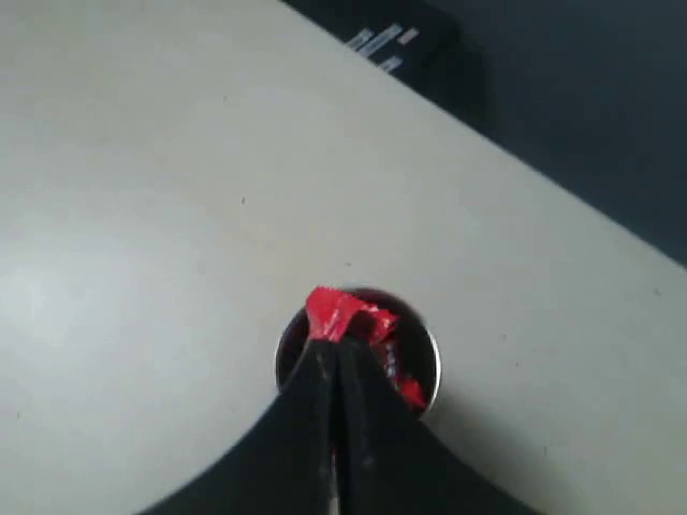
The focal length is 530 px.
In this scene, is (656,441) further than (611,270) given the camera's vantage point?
No

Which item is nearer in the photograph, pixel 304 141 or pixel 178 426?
pixel 178 426

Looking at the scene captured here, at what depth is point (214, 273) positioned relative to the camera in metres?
0.32

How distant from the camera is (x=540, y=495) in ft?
0.81

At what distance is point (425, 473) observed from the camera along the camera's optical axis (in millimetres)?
68

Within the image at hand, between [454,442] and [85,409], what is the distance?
190 mm

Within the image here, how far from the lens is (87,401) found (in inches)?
11.02

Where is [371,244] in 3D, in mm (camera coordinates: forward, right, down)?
(326, 19, 5)

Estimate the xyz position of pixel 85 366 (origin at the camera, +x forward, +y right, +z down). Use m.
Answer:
(0.291, -0.140, 0.071)

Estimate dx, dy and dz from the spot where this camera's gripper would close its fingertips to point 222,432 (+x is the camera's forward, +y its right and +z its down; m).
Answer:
(0.148, -0.059, 0.068)

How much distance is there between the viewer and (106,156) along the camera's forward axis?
0.38 meters

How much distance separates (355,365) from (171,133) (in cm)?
32.6

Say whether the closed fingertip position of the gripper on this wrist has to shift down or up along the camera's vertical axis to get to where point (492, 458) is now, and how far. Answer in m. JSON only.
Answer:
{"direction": "down", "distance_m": 0.076}

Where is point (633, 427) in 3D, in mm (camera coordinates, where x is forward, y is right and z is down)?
(263, 143, 95)

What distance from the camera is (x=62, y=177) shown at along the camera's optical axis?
366mm

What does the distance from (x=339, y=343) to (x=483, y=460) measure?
18.2cm

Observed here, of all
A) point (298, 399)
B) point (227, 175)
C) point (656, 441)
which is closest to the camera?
point (298, 399)

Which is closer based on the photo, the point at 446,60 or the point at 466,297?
the point at 466,297

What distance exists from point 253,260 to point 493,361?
150mm

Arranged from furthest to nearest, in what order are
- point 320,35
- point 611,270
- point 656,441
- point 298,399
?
point 320,35 → point 611,270 → point 656,441 → point 298,399

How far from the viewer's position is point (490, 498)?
0.204 feet

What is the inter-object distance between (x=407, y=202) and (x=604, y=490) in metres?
0.19

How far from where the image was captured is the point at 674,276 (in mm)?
307

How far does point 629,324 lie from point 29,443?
32.1 cm

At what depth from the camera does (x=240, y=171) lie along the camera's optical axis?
0.36 meters

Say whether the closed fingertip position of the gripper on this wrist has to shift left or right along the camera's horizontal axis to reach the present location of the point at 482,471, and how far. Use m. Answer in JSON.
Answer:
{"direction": "right", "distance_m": 0.067}

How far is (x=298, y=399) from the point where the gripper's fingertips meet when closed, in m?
0.03
